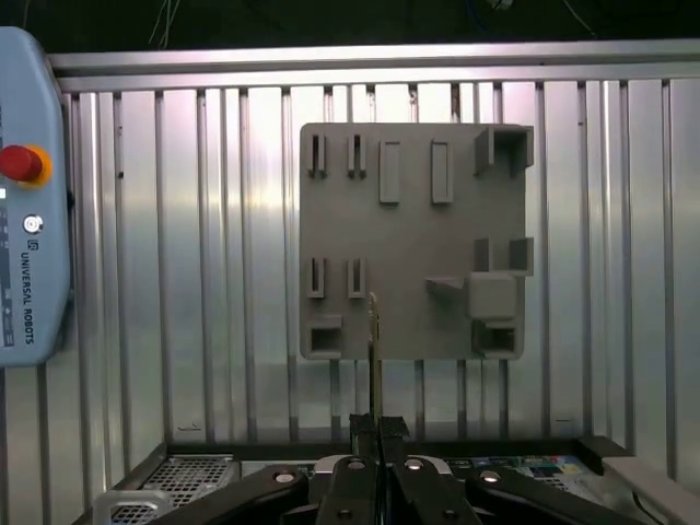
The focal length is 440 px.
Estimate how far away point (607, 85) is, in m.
0.405
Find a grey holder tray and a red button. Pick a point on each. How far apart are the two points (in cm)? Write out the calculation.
Grey holder tray: pixel (411, 213), depth ≈ 39.7 cm
Red button: pixel (20, 164), depth ≈ 35.2 cm
Difference in the image plane ≈ 33.0 cm
Depth difference = 39.7 - 35.2 = 4.5 cm
Total distance = √(difference in the image plane² + depth difference²) = √(33.0² + 4.5²) = 33.3 cm
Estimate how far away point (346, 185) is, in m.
0.398
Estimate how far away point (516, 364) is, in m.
0.406
